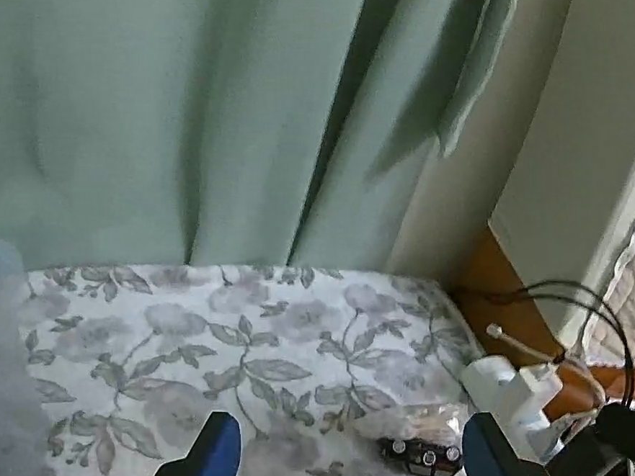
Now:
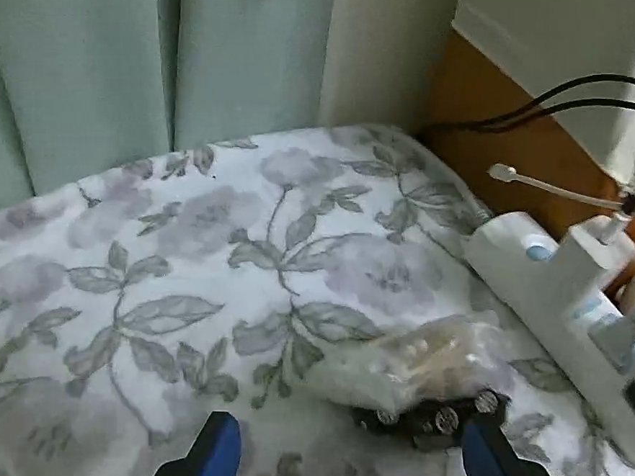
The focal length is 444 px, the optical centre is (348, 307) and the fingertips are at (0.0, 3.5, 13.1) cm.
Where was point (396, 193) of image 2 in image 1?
[426, 330]
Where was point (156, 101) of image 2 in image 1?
[289, 232]
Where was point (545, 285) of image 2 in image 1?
[503, 401]
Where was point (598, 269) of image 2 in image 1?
[531, 394]
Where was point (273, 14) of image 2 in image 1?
[376, 194]
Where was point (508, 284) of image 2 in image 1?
[483, 398]
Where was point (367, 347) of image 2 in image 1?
[397, 407]
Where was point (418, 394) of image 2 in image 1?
[418, 435]
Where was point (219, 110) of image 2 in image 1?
[325, 248]
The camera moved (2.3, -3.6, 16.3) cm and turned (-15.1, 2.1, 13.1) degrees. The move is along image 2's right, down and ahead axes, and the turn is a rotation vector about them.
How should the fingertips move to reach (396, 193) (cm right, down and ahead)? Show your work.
In image 1: (426, 330)
Lens distortion: small
Corrected for the turn = (426, 330) rotated by (15.1, -2.1, -13.1) degrees = (401, 196)
Shift in x = 401 - 396 = 5 px, too small to triangulate
Depth ≈ 31.4 cm
Right of the camera ≈ 3.5 cm
Down from the camera ≈ -8.3 cm
Offset = (right, down, depth) - fingertips = (3.5, -8.3, 31.4) - (0.0, 3.5, 13.1) = (3.5, -11.8, 18.3) cm
Is that point where the fingertips would close? no
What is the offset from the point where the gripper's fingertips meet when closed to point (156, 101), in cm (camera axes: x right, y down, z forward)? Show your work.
In image 1: (289, 232)
Lens distortion: too large to triangulate
Depth ≈ 25.6 cm
Right of the camera ≈ -13.0 cm
Down from the camera ≈ -13.9 cm
Offset = (right, down, depth) - fingertips = (-13.0, -13.9, 25.6) - (0.0, 3.5, 13.1) = (-13.0, -17.4, 12.5) cm
Is that point where the fingertips would close? no
